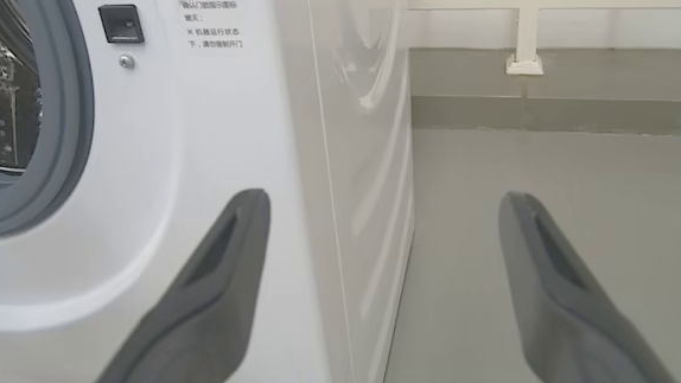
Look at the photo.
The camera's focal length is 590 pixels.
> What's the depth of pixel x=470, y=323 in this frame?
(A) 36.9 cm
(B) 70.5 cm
B
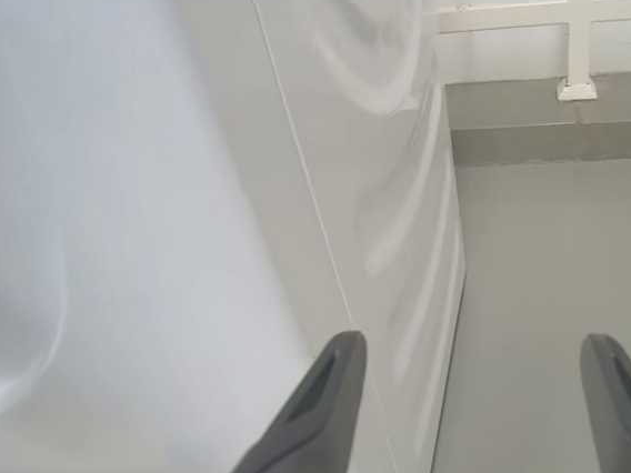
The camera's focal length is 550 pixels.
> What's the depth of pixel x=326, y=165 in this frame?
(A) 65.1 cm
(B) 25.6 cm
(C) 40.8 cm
B
